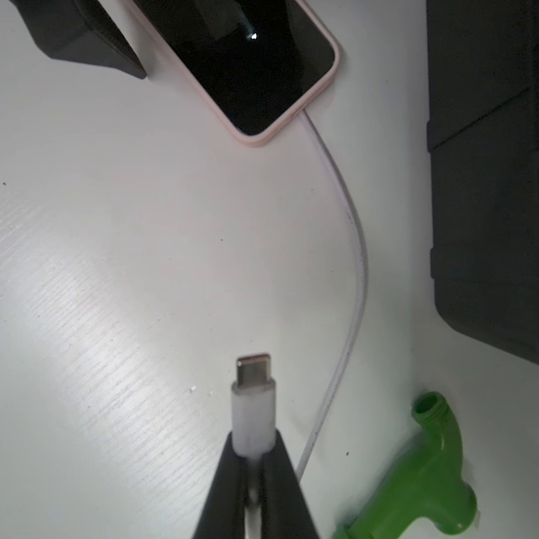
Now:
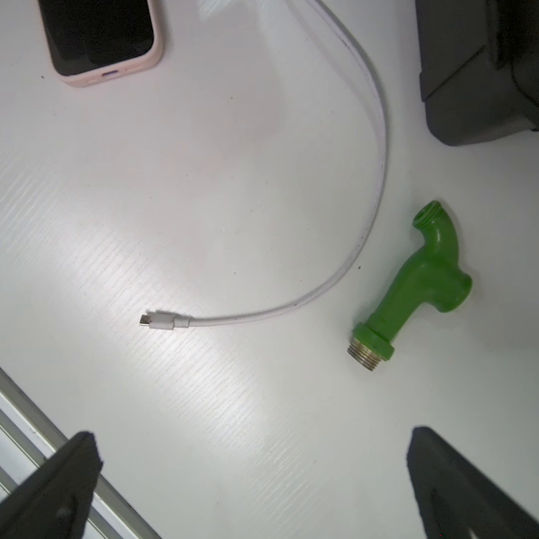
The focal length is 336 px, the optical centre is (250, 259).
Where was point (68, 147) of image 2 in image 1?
[24, 267]
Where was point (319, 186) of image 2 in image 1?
[311, 353]
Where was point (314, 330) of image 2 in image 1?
hidden
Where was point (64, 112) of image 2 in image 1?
[26, 226]
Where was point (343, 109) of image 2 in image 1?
[345, 270]
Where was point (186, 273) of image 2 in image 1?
[144, 435]
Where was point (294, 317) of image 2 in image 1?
hidden
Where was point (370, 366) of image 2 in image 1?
out of view
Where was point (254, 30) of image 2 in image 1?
[256, 171]
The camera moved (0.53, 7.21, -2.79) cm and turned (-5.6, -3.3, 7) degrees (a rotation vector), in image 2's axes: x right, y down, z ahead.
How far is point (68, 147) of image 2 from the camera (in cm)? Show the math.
Match in image 1: (24, 267)
Lens distortion: small, but non-square pixels can throw off triangulation
Depth by eye ≈ 23.3 cm
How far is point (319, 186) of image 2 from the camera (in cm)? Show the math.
Match in image 1: (311, 353)
Lens distortion: small, but non-square pixels can throw off triangulation
Depth by eye ≈ 22.6 cm
